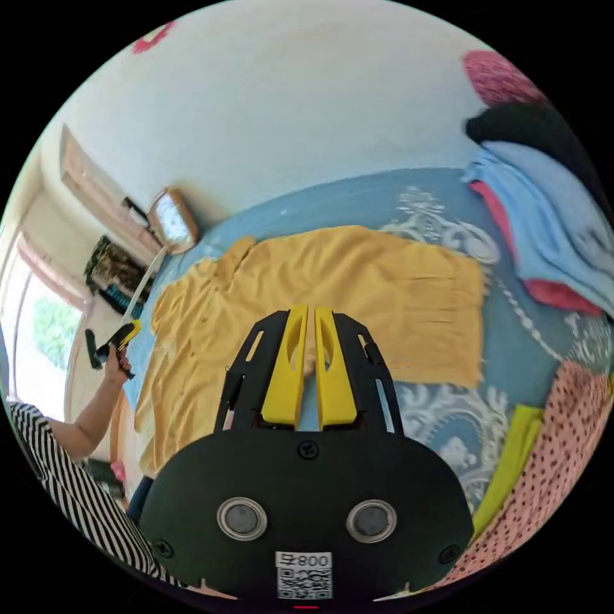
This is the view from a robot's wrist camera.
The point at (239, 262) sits 0.460 meters from the camera.
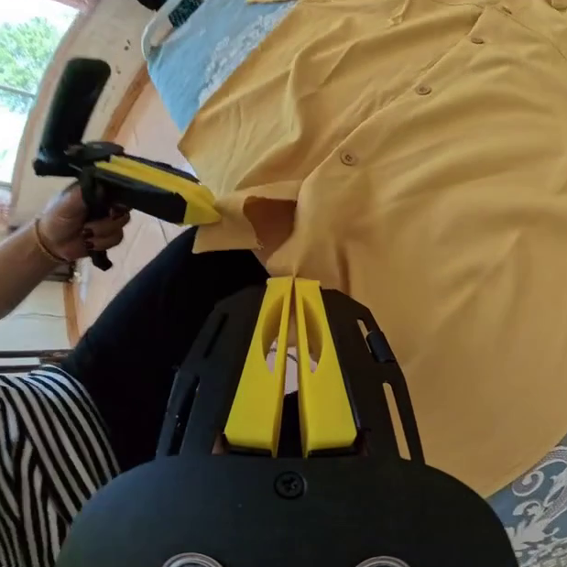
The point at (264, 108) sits 0.317 meters from the camera.
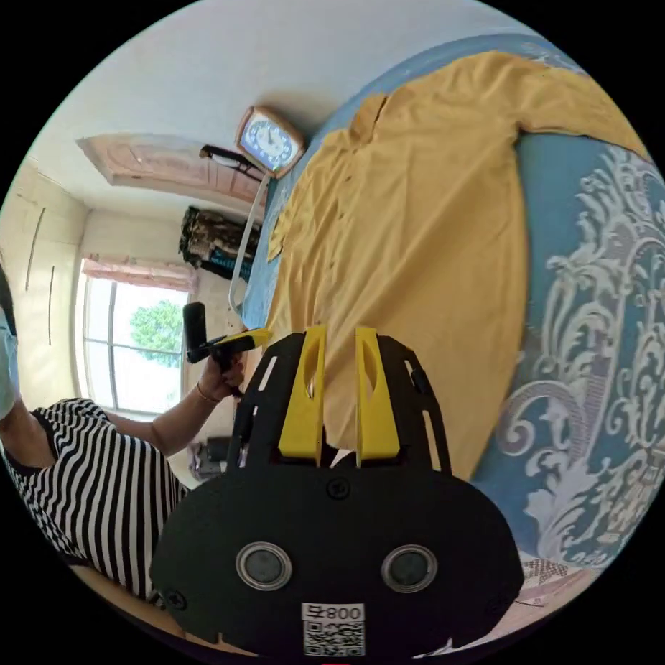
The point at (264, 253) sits 0.969 meters from the camera.
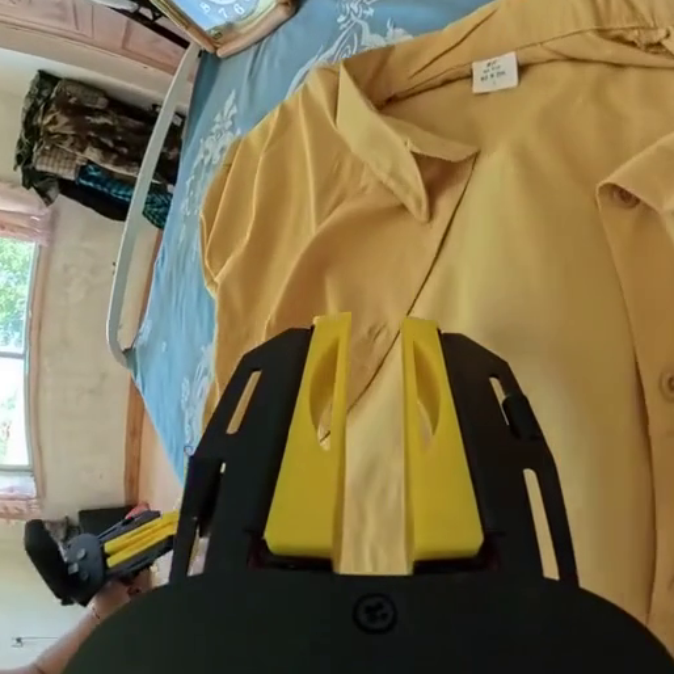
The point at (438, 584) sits 0.048 meters from the camera.
